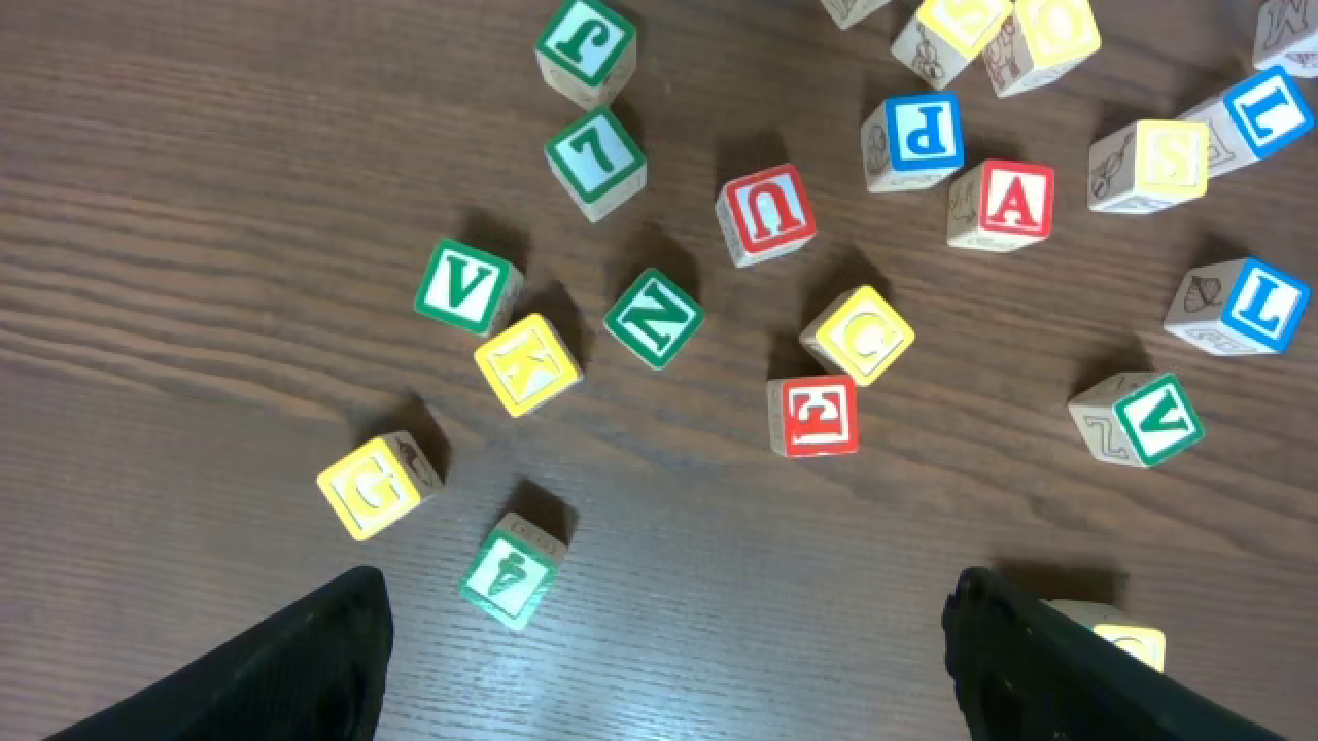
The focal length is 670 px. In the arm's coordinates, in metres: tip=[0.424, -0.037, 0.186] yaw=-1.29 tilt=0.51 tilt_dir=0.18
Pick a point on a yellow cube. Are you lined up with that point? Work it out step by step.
Yellow cube: at (528, 367)
Spot straight below the gripper: (634, 470)
Offset right in the image ≈ -0.042 m
Offset up in the image ≈ 0.041 m
Image right, in the arm's axes = (cos(yaw), sin(yaw)) = (cos(-1.29), sin(-1.29)) = (0.277, -0.961)
Image up, in the arm's axes = (-sin(yaw), cos(yaw)) = (0.961, 0.277)
Move = offset right · image right + offset up · image up = -0.042 · (0.277, -0.961) + 0.041 · (0.961, 0.277) = (0.028, 0.052) m
Goal = tip + move = (0.424, -0.037) + (0.028, 0.052) = (0.452, 0.015) m
Distance to move = √(0.028² + 0.052²) = 0.059 m
Lined up (within 0.02 m)? 0.059 ≥ 0.02, so no
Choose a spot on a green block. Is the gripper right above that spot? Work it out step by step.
Green block: at (655, 315)
Spot straight below the gripper: (634, 470)
Offset right in the image ≈ 0.007 m
Offset up in the image ≈ 0.063 m
Image right, in the arm's axes = (cos(yaw), sin(yaw)) = (cos(-1.29), sin(-1.29)) = (0.277, -0.961)
Image up, in the arm's axes = (-sin(yaw), cos(yaw)) = (0.961, 0.277)
Move = offset right · image right + offset up · image up = 0.007 · (0.277, -0.961) + 0.063 · (0.961, 0.277) = (0.062, 0.011) m
Goal = tip + move = (0.424, -0.037) + (0.062, 0.011) = (0.486, -0.026) m
Distance to move = √(0.062² + 0.011²) = 0.063 m
Lined up (within 0.02 m)? 0.063 ≥ 0.02, so no
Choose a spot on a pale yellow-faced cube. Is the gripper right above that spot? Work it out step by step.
Pale yellow-faced cube: at (857, 338)
Spot straight below the gripper: (634, 470)
Offset right in the image ≈ 0.085 m
Offset up in the image ≈ 0.054 m
Image right, in the arm's axes = (cos(yaw), sin(yaw)) = (cos(-1.29), sin(-1.29)) = (0.277, -0.961)
Image up, in the arm's axes = (-sin(yaw), cos(yaw)) = (0.961, 0.277)
Move = offset right · image right + offset up · image up = 0.085 · (0.277, -0.961) + 0.054 · (0.961, 0.277) = (0.075, -0.067) m
Goal = tip + move = (0.424, -0.037) + (0.075, -0.067) = (0.499, -0.104) m
Distance to move = √(0.075² + (-0.067)²) = 0.101 m
Lined up (within 0.02 m)? 0.101 ≥ 0.02, so no
